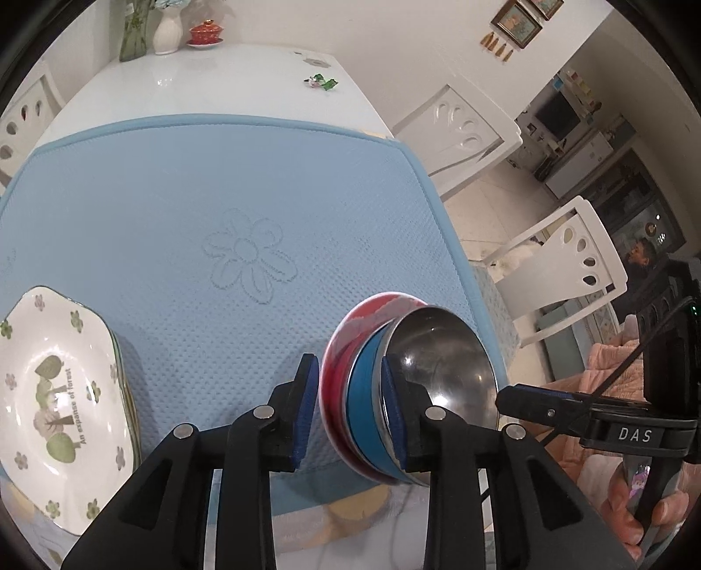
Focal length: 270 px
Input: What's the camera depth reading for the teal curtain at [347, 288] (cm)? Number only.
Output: Not found.
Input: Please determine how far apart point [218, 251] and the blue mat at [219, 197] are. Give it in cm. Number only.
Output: 7
